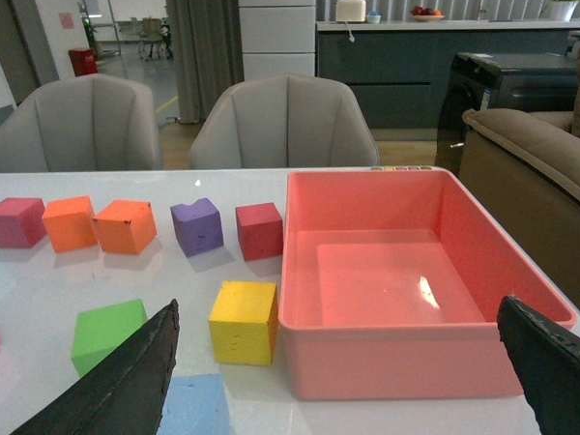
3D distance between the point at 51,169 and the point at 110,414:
1245 mm
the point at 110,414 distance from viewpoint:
69 mm
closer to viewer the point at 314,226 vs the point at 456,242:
the point at 456,242
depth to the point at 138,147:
1031 mm
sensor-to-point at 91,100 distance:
1088 mm
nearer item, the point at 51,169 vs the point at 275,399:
the point at 275,399
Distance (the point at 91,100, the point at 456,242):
1035 mm
